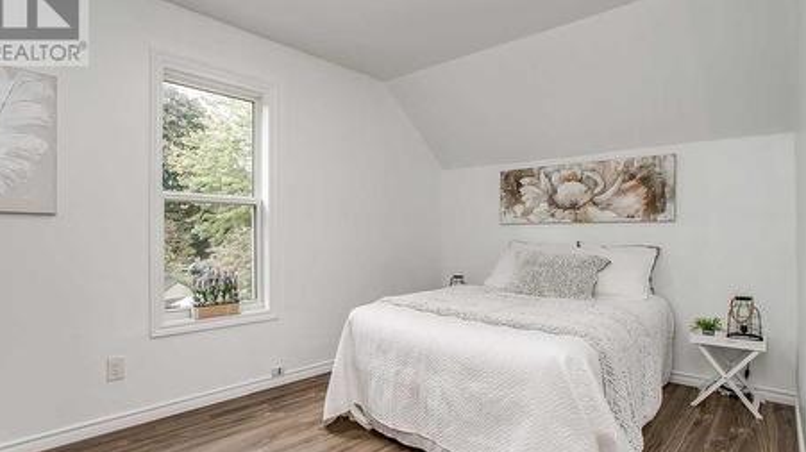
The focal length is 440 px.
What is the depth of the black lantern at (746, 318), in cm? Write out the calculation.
Edge pixels: (744, 295), (744, 338)
Physical size: about 29.4 cm
Size in the image = 338 - 295 = 43 px
Distance from the camera = focal length * physical size / size in the image = 440 * 29.4 / 43 = 300.8 cm
